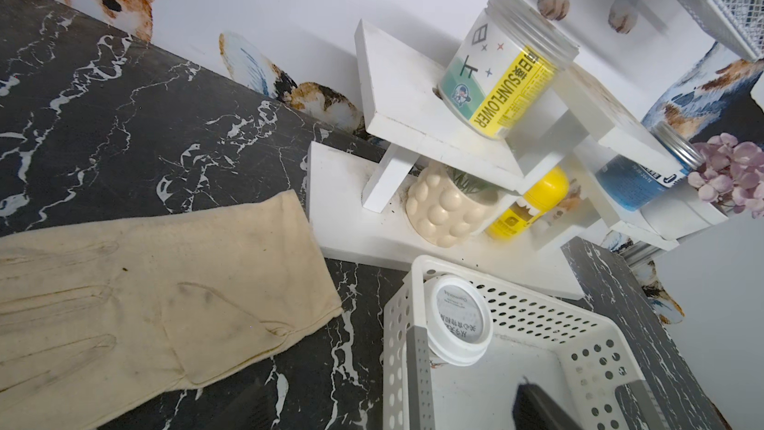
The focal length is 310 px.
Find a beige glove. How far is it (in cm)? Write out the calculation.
Pixel: (107, 314)
Edges: (78, 224), (152, 396)
Apparent size = √((152 - 78)² + (396 - 224)²) = 187 px
True size ≈ 12.4 cm
Depth = focal length × true size / apparent size = 310 × 12.4 / 187 = 20.6 cm
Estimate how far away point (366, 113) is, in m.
0.222
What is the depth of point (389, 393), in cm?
24.9
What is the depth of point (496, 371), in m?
0.328
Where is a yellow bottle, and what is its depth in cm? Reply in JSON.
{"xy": [545, 194], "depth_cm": 40.9}
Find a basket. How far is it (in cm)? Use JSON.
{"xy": [558, 346], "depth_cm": 39.4}
